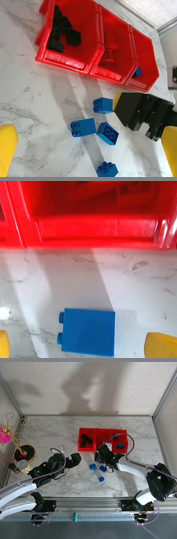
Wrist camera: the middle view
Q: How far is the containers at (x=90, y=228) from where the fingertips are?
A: About 8.6 centimeters straight-line.
